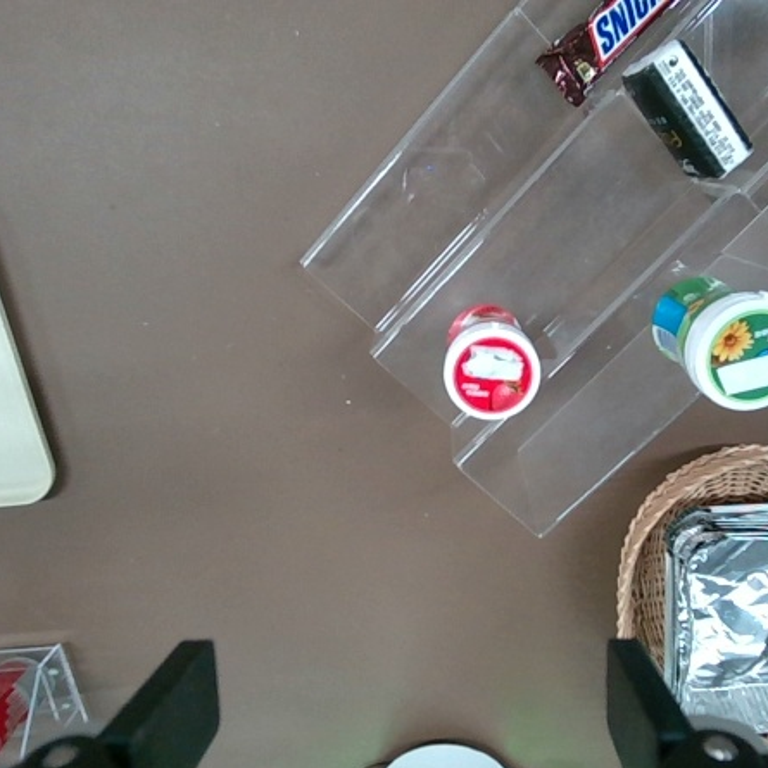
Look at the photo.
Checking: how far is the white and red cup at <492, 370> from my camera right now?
That's 37.3 cm.
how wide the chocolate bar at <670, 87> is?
The chocolate bar at <670, 87>: about 3.8 cm.
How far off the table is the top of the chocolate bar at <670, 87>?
Its top is 14.6 cm up.
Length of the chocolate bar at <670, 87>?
Maybe 7.6 cm.
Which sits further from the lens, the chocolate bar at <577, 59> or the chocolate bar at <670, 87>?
The chocolate bar at <577, 59> sits farther back.
